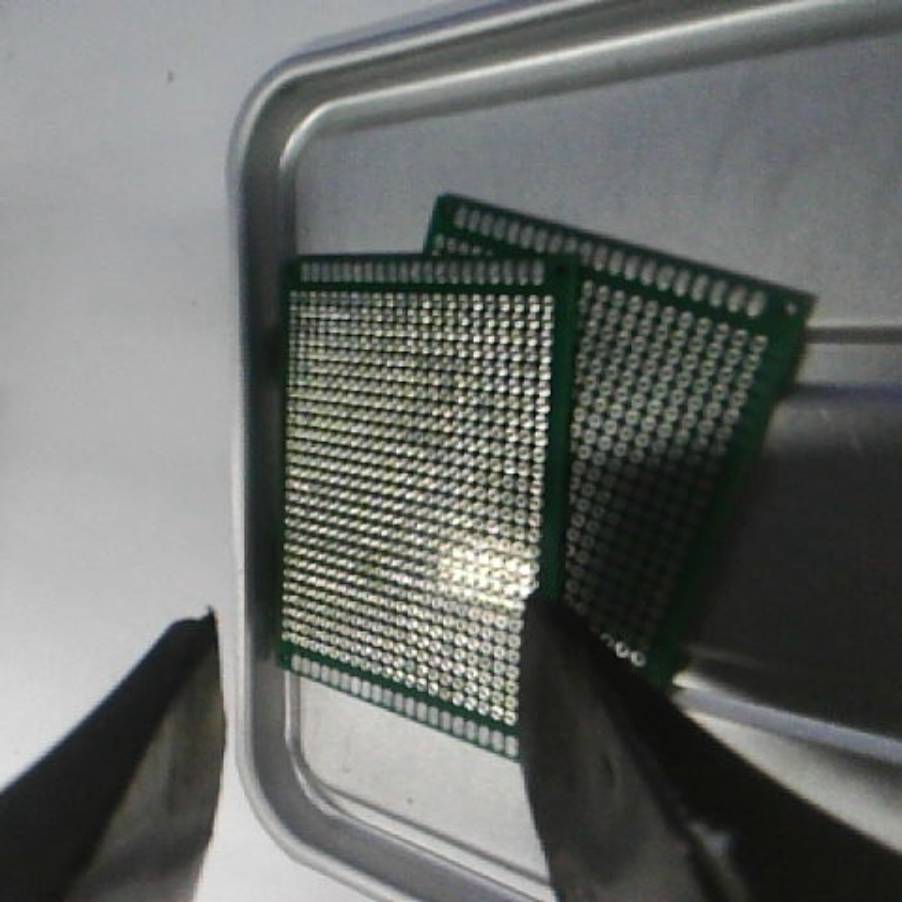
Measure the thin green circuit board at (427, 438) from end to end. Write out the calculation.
True size ≈ 8.0 cm
Opposite edges: (423, 722), (431, 260)
Size in pixels = √((431 - 423)² + (722 - 260)²) = 462 px
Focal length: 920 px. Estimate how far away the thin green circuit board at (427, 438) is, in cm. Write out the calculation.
Distance = focal length × true size / size in pixels = 920 × 8.0 / 462 = 15.9 cm
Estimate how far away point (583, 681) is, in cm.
9.2
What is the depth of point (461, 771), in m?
0.16
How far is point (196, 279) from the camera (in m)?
0.20
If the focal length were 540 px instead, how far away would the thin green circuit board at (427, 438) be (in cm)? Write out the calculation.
Distance = focal length × true size / size in pixels = 540 × 8.0 / 462 = 9.4 cm
